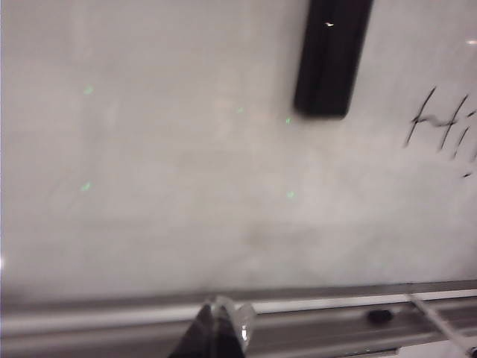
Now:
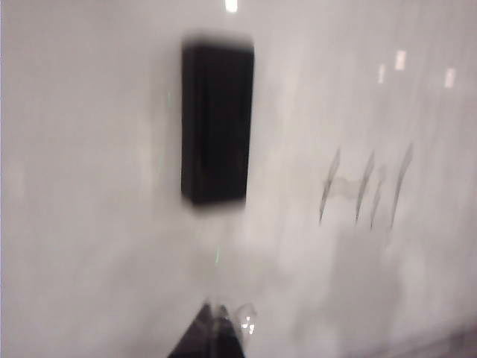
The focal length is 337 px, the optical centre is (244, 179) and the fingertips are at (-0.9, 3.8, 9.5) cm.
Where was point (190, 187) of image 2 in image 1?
[304, 97]
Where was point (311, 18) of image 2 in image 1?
out of view
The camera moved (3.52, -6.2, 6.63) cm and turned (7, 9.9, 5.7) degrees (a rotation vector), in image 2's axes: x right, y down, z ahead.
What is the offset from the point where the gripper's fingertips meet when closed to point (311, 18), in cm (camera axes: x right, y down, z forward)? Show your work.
Same point in image 1: out of view, so can't triangulate
Depth ≈ 28.7 cm
Right of the camera = (x − centre x) × depth ÷ focal length = (311 − 244) × 28.7 ÷ 337 = 5.7 cm
Down from the camera = (y − centre y) × depth ÷ focal length = (18 − 179) × 28.7 ÷ 337 = -13.7 cm
Offset = (right, down, depth) − fingertips = (5.7, -13.7, 28.7) − (-0.9, 3.8, 9.5) = (6.6, -17.5, 19.2) cm
Between the fingers? no
